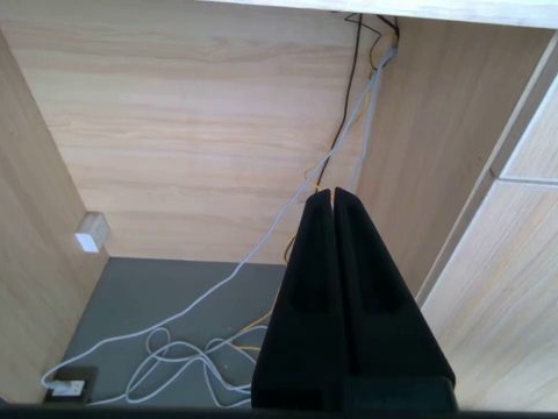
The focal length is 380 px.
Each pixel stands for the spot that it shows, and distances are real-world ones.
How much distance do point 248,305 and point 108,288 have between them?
403mm

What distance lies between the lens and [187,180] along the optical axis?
0.987 metres

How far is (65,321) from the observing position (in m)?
1.025

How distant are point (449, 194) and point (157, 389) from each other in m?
0.864

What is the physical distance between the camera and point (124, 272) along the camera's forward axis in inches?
46.46

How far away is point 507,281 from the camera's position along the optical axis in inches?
17.22

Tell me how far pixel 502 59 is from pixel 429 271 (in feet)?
0.794

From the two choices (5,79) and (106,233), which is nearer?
(5,79)

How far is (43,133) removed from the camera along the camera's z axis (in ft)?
2.934

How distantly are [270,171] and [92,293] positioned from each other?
2.070 feet

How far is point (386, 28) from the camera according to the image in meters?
0.674

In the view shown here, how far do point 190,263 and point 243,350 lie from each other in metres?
0.321

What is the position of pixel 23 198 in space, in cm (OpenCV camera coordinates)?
(-52.5, -2.2, 85.0)

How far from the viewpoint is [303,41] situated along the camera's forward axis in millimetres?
725

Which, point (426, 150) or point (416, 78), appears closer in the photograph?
point (426, 150)

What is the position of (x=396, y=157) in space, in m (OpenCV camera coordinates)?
(0.190, -0.082, 0.618)

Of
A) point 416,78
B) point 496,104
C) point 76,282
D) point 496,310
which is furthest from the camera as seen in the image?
point 76,282

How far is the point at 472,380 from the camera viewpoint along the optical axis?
611mm

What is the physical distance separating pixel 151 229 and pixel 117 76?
452 millimetres

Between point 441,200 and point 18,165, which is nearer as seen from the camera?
point 441,200

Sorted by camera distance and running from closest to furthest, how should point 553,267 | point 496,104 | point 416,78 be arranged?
point 496,104
point 553,267
point 416,78

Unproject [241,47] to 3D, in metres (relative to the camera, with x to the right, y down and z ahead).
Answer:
(-0.069, -0.303, 0.746)

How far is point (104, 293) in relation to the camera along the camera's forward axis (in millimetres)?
1136
